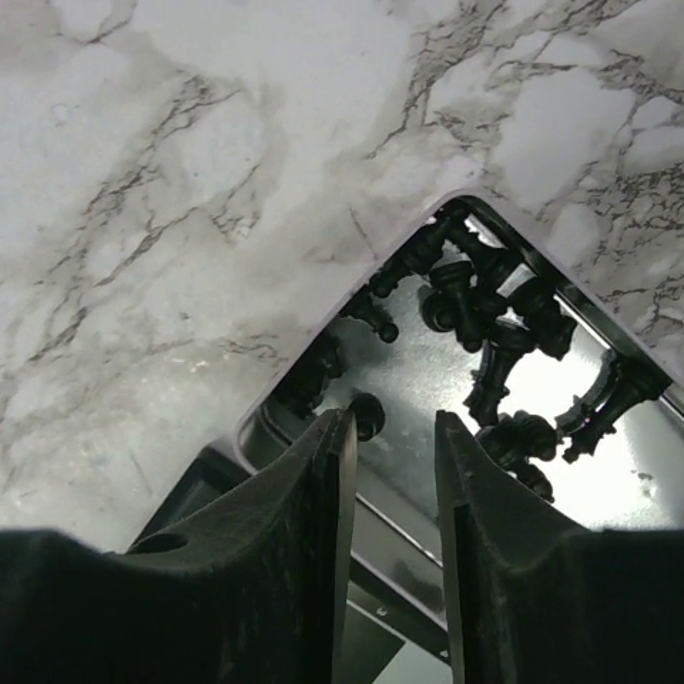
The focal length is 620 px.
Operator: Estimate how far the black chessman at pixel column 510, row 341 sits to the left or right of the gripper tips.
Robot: 40 mm right.
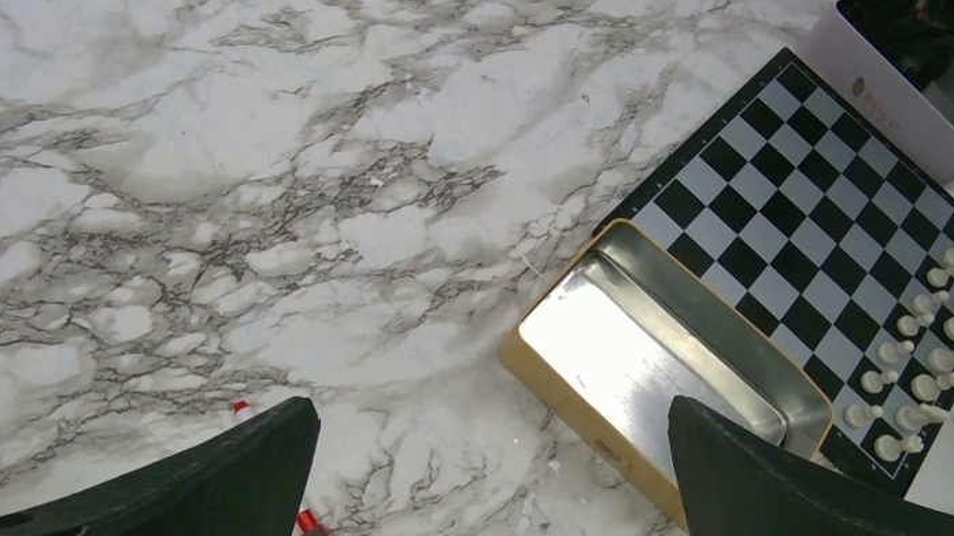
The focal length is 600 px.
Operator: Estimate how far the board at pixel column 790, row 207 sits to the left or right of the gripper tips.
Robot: 223 mm right.
